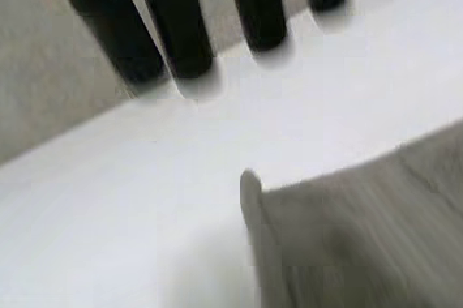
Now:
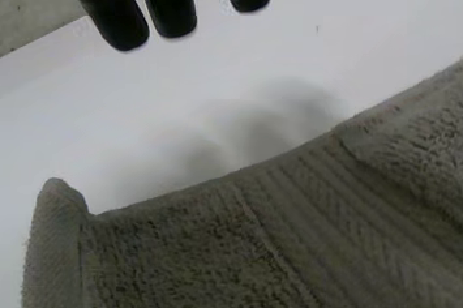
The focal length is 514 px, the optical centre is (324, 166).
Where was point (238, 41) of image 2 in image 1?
[342, 80]
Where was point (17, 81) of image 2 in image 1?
[182, 100]
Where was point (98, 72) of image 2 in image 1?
[241, 97]
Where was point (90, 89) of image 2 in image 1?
[237, 110]
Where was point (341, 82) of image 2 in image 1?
[411, 117]
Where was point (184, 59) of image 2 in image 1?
[303, 92]
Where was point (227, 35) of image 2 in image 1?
[335, 75]
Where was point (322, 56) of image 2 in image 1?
[401, 97]
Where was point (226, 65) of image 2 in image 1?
[333, 99]
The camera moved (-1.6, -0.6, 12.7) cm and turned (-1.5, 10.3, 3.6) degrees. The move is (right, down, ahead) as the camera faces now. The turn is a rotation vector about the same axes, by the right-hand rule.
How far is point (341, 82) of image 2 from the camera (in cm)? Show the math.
Same point in image 1: (411, 117)
Lens distortion: small
Corrected for the turn = (411, 117) rotated by (1.5, -10.3, -3.6) degrees = (314, 102)
Disparity in x = 314 - 341 = -27 px
Pixels from centre = 314 - 324 = -10 px
Depth = (focal length × move right - pixels from centre × move ahead) / disparity = (514 × (-1.6) - (-10) × 12.7) / (-27) = (-822.4 - (-127)) / (-27) = -695.4 / (-27) = 25.8 cm
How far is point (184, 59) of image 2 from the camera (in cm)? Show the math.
Same point in image 1: (303, 92)
Lens distortion: small
Corrected for the turn = (303, 92) rotated by (1.5, -10.3, -3.6) degrees = (203, 81)
Disparity in y = 81 - 59 = 22 px
Pixels from centre = 81 - 166 = -85 px
Depth = (focal length × move down - pixels from centre × move ahead) / disparity = (514 × (-0.6) - (-85) × 12.7) / 22 = (-308.4 - (-1079.5)) / 22 = 771.1 / 22 = 35.1 cm
